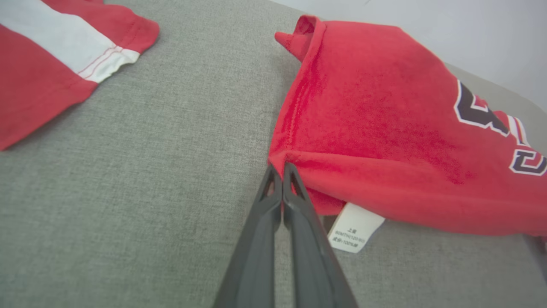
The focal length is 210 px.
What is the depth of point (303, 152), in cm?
13.4
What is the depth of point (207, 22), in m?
0.21
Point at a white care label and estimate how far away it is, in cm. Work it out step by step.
Pixel: (355, 232)
Opposite edges: (340, 250), (367, 210)
Span in pixels = √((367 − 340)² + (250 − 210)²) = 48 px
Physical span ≈ 3.1 cm
Distance from the camera = focal length × physical span ÷ span in pixels = 210 × 3.1 ÷ 48 = 13.6 cm
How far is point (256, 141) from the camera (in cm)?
14.8
